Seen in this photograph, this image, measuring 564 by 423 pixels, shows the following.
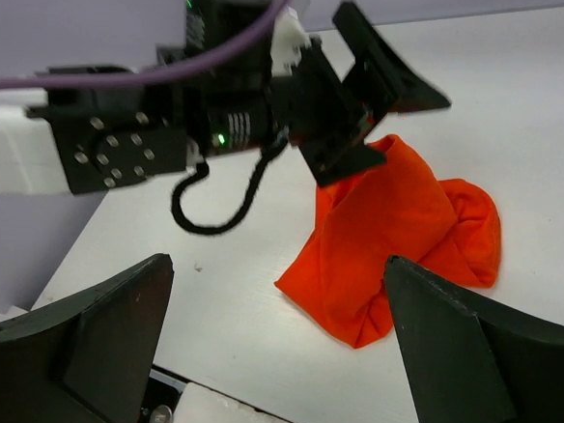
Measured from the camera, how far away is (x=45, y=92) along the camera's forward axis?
21.2cm

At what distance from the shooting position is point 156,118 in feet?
0.741

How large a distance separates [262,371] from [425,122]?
41.6 centimetres

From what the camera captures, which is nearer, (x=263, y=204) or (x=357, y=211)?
(x=357, y=211)

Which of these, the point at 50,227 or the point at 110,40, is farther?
the point at 110,40

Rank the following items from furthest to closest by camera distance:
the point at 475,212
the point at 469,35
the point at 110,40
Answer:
the point at 110,40 → the point at 469,35 → the point at 475,212

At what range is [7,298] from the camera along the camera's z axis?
2.070 feet

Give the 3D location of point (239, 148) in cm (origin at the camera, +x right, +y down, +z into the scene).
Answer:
(-3.0, -4.5, 27.3)

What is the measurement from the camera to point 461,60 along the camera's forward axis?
613mm

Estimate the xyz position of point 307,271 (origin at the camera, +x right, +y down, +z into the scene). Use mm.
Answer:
(31, 74, 467)

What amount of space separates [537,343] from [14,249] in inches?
29.78

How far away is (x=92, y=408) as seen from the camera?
0.088 meters

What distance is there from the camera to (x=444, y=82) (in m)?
0.598

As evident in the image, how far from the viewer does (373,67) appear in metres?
0.279

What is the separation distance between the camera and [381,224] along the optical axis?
0.451 meters

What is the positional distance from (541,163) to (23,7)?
794mm

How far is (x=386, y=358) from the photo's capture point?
404 mm

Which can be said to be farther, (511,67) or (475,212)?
(511,67)

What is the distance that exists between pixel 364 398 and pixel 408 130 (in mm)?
373

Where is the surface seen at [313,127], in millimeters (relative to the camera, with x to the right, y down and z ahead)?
(25, -66, 300)

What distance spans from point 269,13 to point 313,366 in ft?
1.169

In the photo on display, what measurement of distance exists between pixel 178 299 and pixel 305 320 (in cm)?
19.2

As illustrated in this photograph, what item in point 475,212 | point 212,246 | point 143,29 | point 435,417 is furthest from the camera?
point 143,29
